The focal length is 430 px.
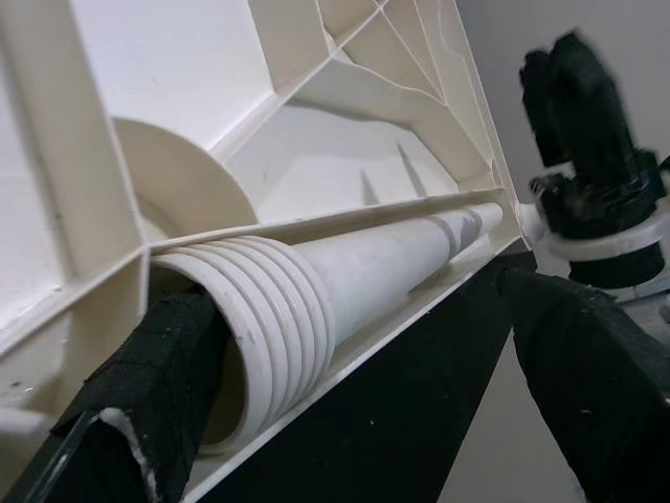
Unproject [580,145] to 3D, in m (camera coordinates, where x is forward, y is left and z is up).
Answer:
(0.203, -0.117, 0.051)

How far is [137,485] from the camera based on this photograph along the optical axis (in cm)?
6.2

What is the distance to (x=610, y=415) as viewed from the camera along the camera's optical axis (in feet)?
0.21

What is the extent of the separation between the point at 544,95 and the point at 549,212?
0.223 feet

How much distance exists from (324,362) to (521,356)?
0.144ft

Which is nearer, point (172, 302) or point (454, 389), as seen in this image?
point (172, 302)

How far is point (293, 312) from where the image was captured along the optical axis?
3.60 inches

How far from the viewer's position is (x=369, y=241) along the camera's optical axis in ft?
0.48

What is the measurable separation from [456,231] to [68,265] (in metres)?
0.19

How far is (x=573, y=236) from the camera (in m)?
0.24

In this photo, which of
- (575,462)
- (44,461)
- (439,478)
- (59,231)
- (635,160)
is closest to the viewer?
(44,461)

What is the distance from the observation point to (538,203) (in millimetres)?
252

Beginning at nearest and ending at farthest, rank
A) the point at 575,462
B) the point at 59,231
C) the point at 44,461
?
the point at 44,461 < the point at 575,462 < the point at 59,231

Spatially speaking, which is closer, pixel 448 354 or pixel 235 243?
pixel 235 243

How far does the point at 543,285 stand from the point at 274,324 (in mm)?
55

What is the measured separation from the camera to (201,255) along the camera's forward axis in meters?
0.09

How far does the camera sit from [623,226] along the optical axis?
0.23m

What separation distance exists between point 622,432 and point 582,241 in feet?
0.67

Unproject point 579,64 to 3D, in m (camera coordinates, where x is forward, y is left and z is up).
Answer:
(0.184, -0.106, 0.082)

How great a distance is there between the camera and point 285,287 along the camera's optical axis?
3.58 inches

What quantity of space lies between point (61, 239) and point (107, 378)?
0.06 metres

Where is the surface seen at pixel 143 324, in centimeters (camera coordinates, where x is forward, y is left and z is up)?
(7.1, 3.3, -1.2)

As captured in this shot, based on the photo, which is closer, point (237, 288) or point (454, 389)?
point (237, 288)
